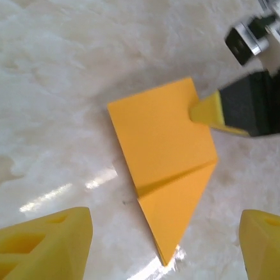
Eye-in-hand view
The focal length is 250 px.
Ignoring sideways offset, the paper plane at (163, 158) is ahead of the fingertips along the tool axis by 6 inches.
